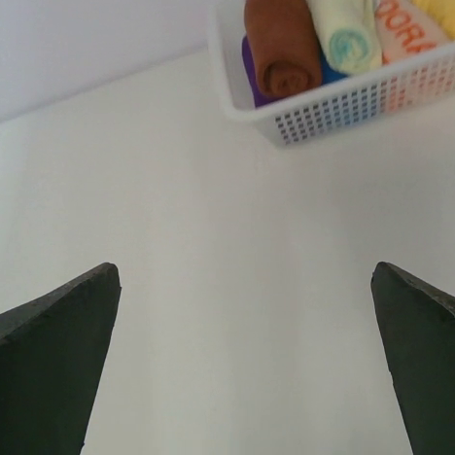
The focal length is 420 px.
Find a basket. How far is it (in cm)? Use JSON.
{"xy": [379, 95], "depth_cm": 45.6}
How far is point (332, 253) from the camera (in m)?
0.43
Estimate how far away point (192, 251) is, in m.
0.49
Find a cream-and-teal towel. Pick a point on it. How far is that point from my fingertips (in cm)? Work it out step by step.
Where the fingertips would meet: at (245, 269), depth ≈ 14.9 cm
Cream-and-teal towel: at (344, 27), depth ≈ 42.9 cm
Ahead = object depth - fingertip depth = 42.9 - 14.9 = 28.0 cm
Right of the fingertips ≈ 9.9 cm
Down from the fingertips ≈ -21.7 cm
Total distance = √(ahead² + right² + down²) = √(28.0² + 9.9² + (-21.7)²) = 36.8 cm
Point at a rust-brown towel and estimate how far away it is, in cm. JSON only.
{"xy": [280, 39], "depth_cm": 44.8}
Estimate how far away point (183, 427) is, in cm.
39.3
